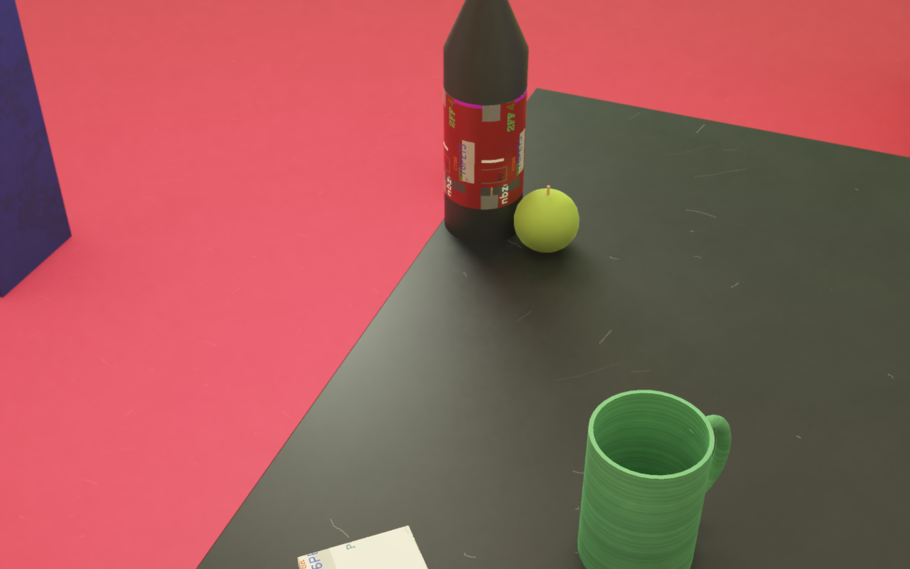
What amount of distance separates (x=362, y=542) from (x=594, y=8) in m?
2.959

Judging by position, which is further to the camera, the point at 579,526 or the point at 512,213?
the point at 512,213

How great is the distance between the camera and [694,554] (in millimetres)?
844

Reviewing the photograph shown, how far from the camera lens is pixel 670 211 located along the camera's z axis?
118.4 cm

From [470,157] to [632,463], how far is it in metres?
0.355

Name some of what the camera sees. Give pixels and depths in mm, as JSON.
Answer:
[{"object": "mug", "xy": [643, 503], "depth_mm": 762}]

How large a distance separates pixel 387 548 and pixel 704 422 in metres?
0.235

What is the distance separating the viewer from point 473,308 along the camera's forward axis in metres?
1.063

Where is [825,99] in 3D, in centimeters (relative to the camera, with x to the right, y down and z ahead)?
(94.0, -46.8, 302.6)

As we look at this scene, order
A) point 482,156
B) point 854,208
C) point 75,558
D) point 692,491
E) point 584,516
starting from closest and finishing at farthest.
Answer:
point 692,491 < point 584,516 < point 482,156 < point 854,208 < point 75,558

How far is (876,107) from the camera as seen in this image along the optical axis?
117.99 inches

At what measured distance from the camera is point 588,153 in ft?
4.169

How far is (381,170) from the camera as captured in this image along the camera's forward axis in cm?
276.3

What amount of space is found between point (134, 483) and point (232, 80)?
1.412m

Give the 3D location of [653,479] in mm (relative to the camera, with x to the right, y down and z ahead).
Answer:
(124, 122, 747)

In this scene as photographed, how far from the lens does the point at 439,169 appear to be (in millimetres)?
2766

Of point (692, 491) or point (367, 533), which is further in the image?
point (367, 533)

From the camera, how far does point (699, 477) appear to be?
29.97 inches
